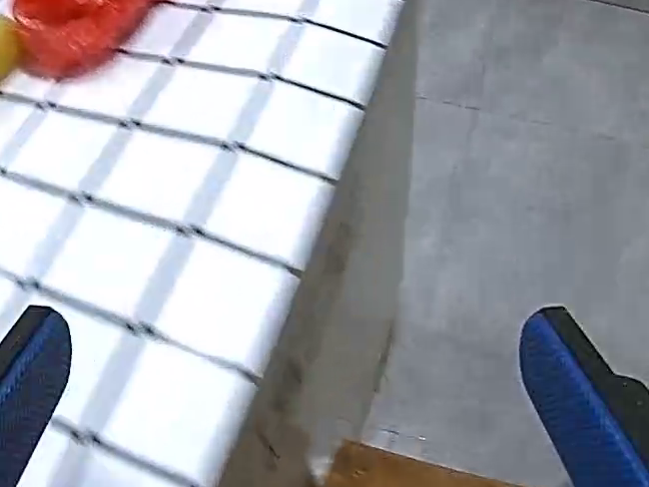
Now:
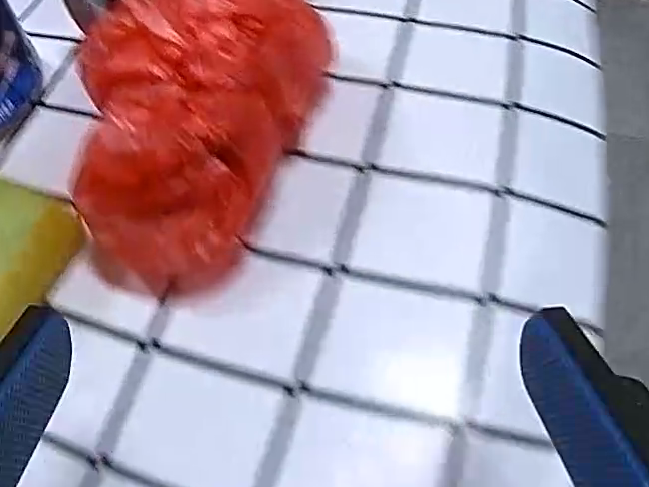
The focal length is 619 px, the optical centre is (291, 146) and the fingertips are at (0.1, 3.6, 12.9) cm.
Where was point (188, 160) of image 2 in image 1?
out of view
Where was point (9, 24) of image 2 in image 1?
out of view
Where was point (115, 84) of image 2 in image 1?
out of view
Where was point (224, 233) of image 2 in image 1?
[101, 33]
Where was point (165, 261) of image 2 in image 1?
[63, 49]
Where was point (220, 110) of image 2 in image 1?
out of view
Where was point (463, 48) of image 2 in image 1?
out of view
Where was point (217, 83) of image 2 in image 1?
out of view
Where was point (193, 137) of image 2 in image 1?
out of view
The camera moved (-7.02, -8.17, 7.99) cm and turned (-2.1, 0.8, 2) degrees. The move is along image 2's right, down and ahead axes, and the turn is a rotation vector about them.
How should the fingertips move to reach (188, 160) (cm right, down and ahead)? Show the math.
Same point in image 1: out of view, so can't triangulate
Estimated depth ≈ 17.3 cm
Right of the camera = (x − centre x) × depth / focal length = (188 − 291) × 17.3 / 619 = -2.9 cm
Down from the camera = (y − centre y) × depth / focal length = (160 − 146) × 17.3 / 619 = 0.4 cm
Offset = (right, down, depth) − fingertips = (-2.9, 0.4, 17.3) − (0.1, 3.6, 12.9) = (-3.0, -3.2, 4.4) cm
If I closed now, would that point be between the fingertips? no
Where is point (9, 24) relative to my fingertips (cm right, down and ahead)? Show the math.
Same point in image 1: out of view, so can't triangulate
Estimated depth ≈ 21.5 cm
Right of the camera ≈ -10.8 cm
Down from the camera ≈ -4.6 cm
Offset = (right, down, depth) − fingertips = (-10.8, -4.6, 21.5) − (0.1, 3.6, 12.9) = (-10.9, -8.2, 8.6) cm
If I closed now, would that point be between the fingertips? no
